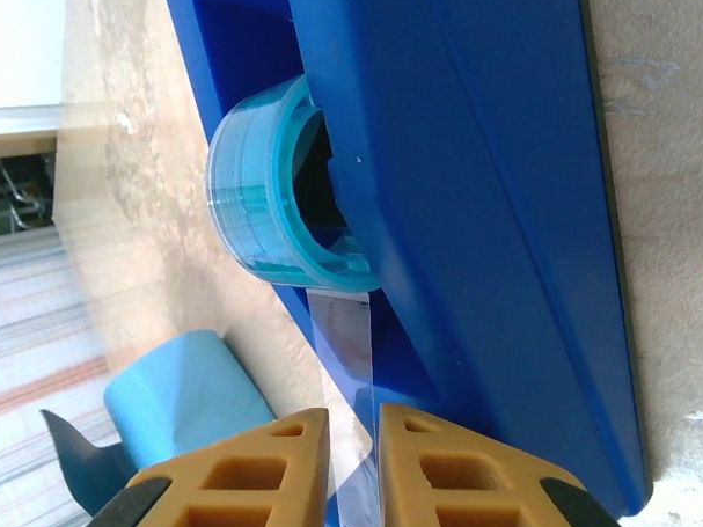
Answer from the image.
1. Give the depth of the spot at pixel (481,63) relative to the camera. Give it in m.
Roughly 0.073 metres from the viewpoint.
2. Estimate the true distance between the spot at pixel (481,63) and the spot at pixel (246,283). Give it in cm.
Looks like 21.5 centimetres.
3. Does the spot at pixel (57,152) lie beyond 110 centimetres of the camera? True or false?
false
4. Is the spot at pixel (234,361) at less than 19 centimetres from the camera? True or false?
false
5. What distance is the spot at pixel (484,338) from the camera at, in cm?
Roughly 7.8 centimetres.
